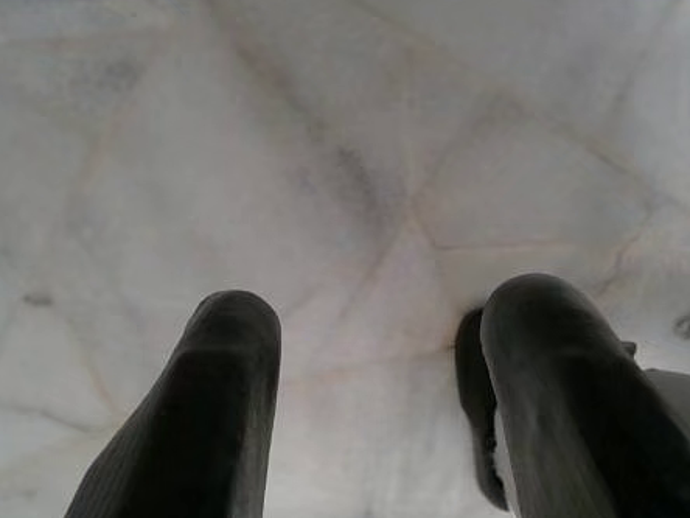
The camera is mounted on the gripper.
Compute the norm of the vector from the point at (493, 38) to the point at (518, 263). Give it in inches. Round it. Number only. 9
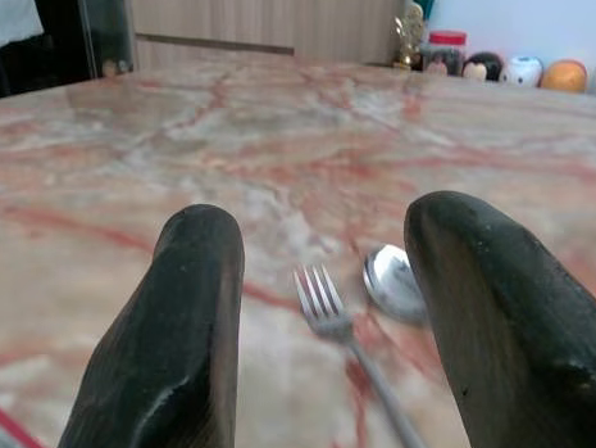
Compute the norm of the vector from the point at (144, 216) to the point at (382, 152). Give it in inches. Round it. Number only. 11
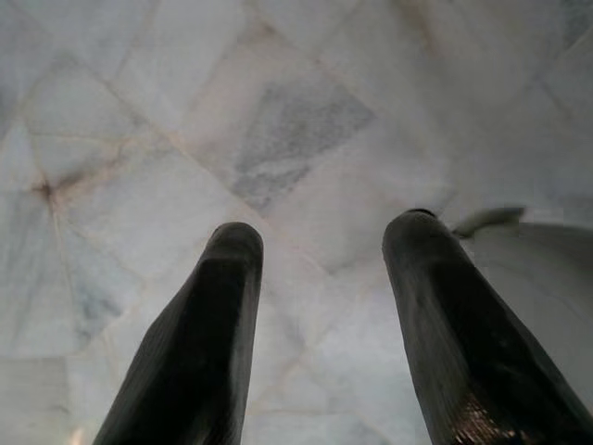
Compute the norm of the vector from the point at (344, 269) to the point at (18, 362). Give it in inches. Round it. Number only. 27
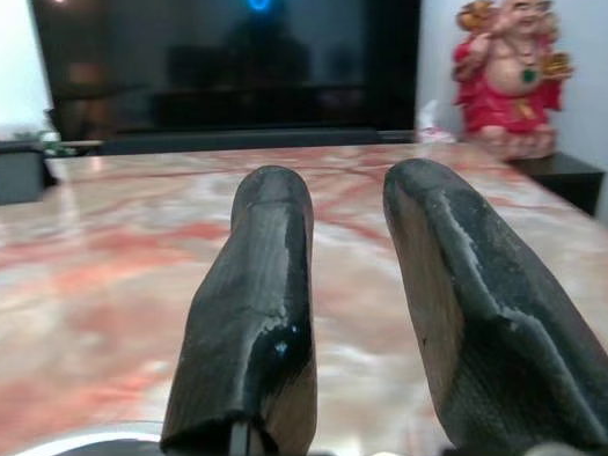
Compute the norm of the vector from the point at (522, 76) to the point at (493, 79). Give it in inches. Round it. Number only. 3
